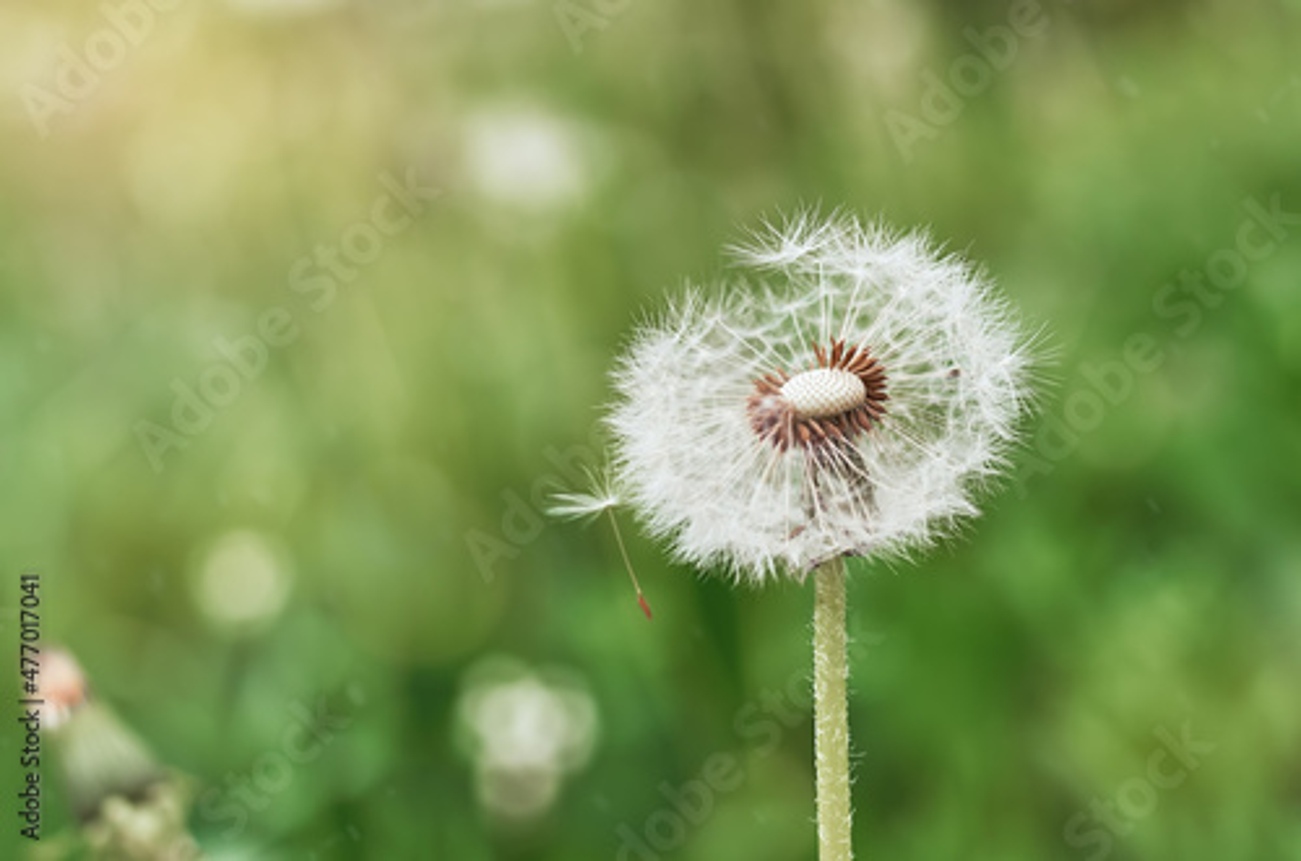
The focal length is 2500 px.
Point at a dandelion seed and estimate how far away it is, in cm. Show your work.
Location: (597, 511)
Edge pixels: (589, 472), (649, 617)
Size in the image = sqrt((649 - 589)^2 + (617 - 472)^2) = 157 px
True size: about 1.5 cm
Depth = focal length * true size / size in the image = 2500 * 1.5 / 157 = 23.9 cm
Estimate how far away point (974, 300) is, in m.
0.242
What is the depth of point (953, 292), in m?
0.245
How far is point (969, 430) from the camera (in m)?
0.239
